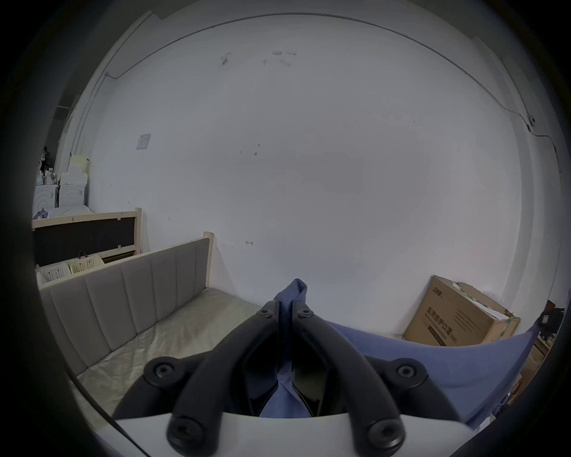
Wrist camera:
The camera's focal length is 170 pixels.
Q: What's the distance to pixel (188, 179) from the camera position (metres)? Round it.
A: Approximately 1.07 metres.
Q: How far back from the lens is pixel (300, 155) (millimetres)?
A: Approximately 909 millimetres.
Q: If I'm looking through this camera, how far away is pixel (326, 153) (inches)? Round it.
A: Approximately 35 inches.
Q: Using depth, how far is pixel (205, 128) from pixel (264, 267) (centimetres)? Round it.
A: Approximately 108 centimetres.
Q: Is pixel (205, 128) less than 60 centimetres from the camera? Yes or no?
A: No.
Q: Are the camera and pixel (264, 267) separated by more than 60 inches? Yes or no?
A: No.
